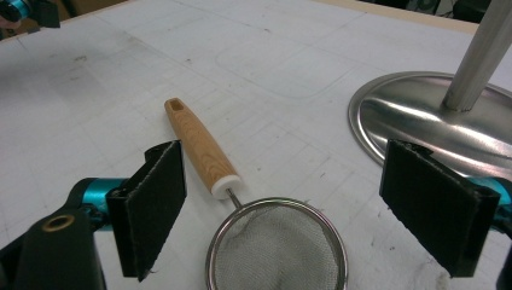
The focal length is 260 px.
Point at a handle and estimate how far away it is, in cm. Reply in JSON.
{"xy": [221, 179], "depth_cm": 15.8}
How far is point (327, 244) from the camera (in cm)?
14.4
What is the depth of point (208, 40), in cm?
35.0
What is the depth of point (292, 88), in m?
0.252
